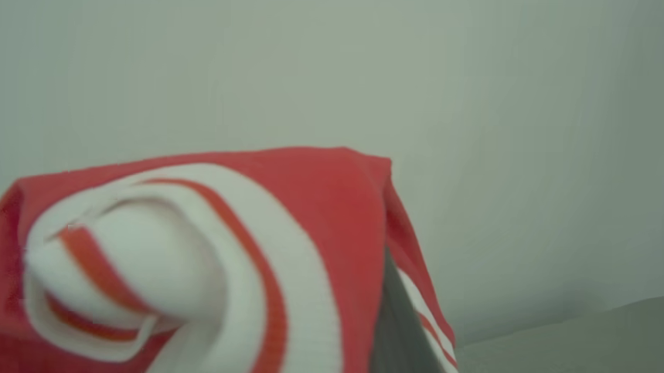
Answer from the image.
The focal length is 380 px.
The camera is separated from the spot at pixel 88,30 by 0.304 m.
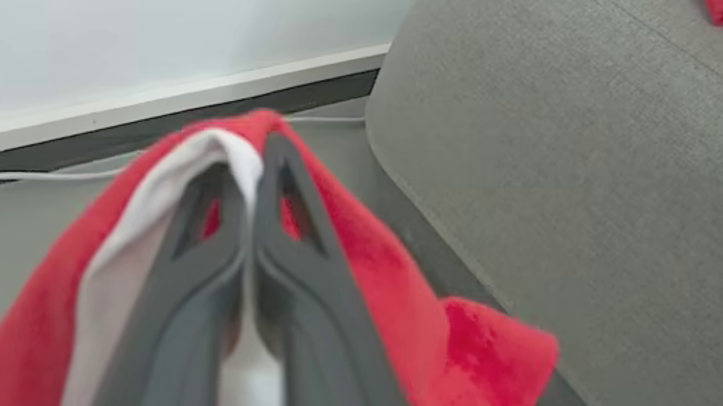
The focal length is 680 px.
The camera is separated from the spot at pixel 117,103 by 0.546 m.
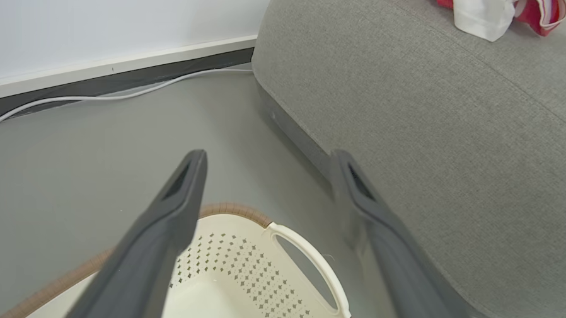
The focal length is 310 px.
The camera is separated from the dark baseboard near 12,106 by 0.402 m.
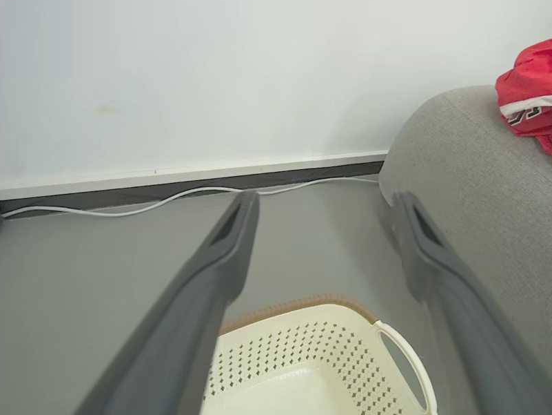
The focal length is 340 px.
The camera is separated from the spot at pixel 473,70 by 0.664 m.
